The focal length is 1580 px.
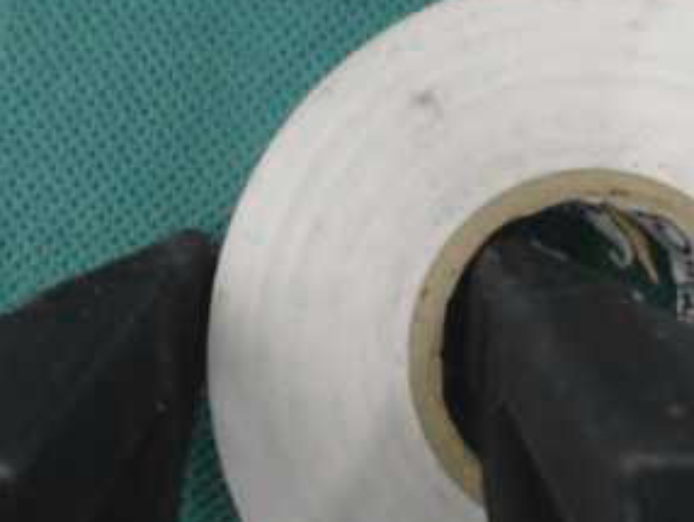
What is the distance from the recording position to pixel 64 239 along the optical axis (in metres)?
0.17

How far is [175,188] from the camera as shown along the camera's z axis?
170 mm

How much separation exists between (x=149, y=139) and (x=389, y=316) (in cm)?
3.2

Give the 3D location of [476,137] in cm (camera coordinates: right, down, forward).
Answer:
(1.3, -1.3, 16.0)

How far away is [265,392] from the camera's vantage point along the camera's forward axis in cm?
15.3

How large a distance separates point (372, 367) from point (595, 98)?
0.119 feet

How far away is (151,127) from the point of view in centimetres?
16.9

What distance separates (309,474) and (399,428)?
0.01 meters

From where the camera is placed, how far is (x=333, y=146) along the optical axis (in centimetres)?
15.8

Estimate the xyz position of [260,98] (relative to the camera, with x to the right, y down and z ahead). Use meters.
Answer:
(-0.009, -0.018, 0.170)

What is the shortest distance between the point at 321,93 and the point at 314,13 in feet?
0.06

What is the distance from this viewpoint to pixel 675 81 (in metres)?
0.15

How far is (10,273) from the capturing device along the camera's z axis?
0.17 m

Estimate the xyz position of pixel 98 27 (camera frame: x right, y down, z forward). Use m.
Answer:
(-0.027, -0.025, 0.169)

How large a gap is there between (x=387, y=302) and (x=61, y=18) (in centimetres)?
4.6

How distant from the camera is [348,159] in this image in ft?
0.50

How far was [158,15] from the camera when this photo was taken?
0.17 metres
